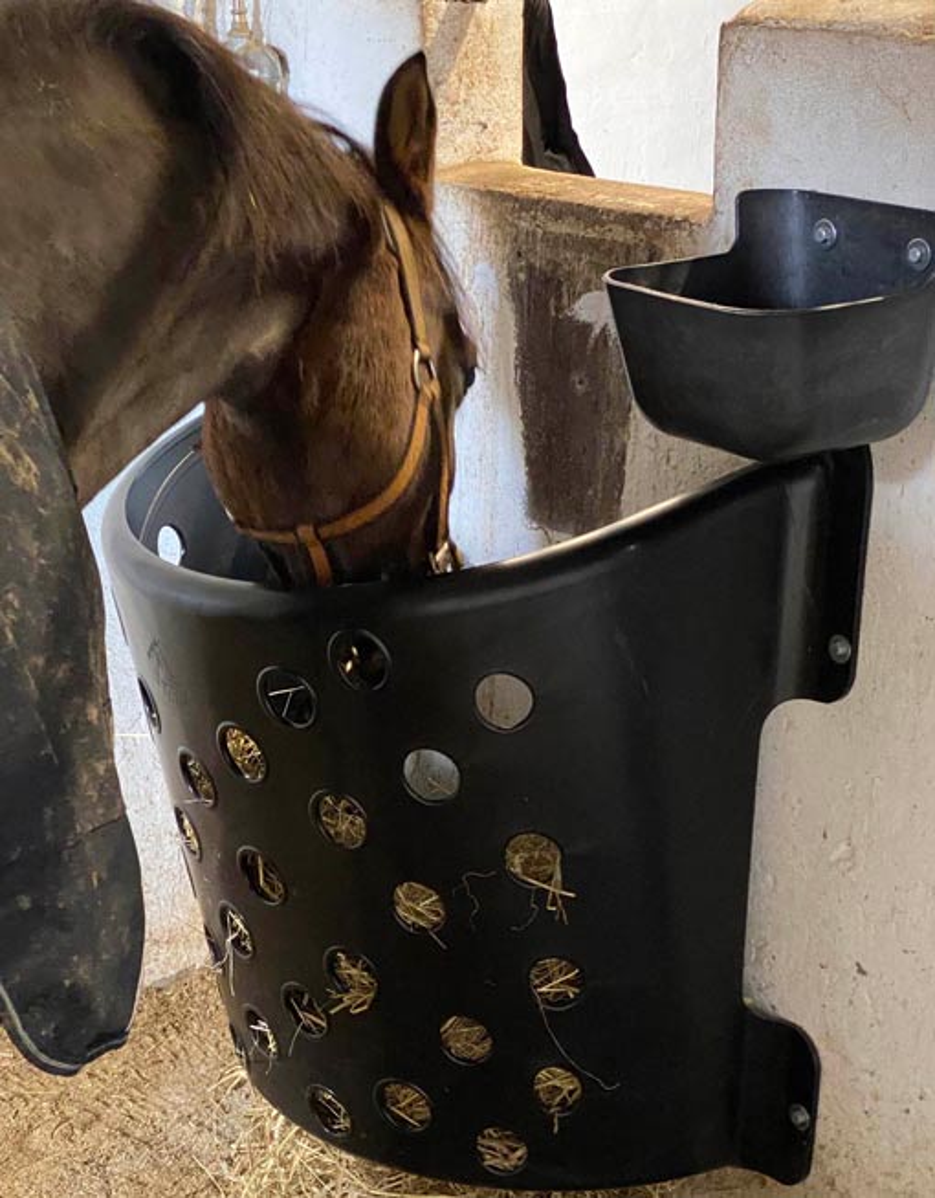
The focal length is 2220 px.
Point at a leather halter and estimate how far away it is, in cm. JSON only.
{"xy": [415, 439], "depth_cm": 252.8}
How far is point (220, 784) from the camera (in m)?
2.481
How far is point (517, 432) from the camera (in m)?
3.010
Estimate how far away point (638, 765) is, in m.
2.405
